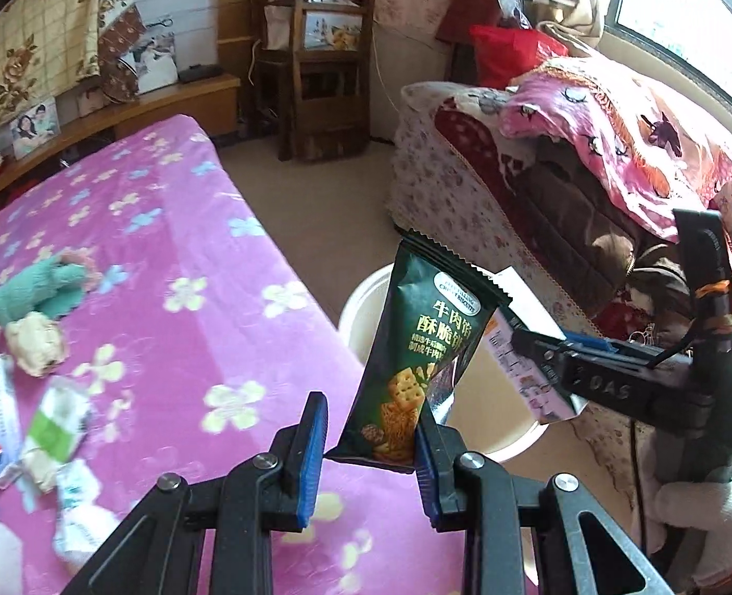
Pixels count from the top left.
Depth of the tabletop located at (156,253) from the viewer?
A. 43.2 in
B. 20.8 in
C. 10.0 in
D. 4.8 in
C. 10.0 in

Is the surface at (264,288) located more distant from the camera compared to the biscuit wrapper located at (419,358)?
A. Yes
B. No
A. Yes

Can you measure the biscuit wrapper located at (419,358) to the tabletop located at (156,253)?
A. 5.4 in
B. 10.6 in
B. 10.6 in

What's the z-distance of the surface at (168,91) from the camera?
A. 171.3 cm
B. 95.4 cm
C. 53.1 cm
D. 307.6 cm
B. 95.4 cm

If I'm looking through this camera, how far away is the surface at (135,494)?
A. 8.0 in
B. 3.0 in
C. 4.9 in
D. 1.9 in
C. 4.9 in

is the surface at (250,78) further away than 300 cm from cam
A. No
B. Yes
A. No

